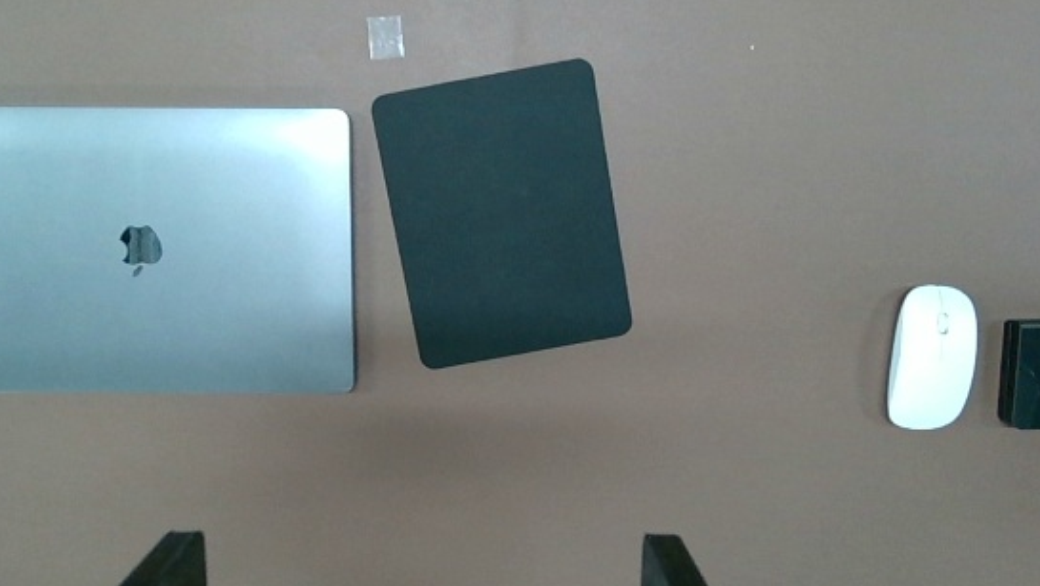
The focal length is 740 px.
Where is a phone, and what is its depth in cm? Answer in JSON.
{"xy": [1039, 373], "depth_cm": 56.5}
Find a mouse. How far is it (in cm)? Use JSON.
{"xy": [932, 357], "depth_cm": 54.8}
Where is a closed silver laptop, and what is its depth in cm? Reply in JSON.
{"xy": [144, 247], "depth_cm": 54.0}
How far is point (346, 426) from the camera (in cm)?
57.2
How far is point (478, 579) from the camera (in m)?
0.591
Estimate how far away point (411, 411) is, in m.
0.570
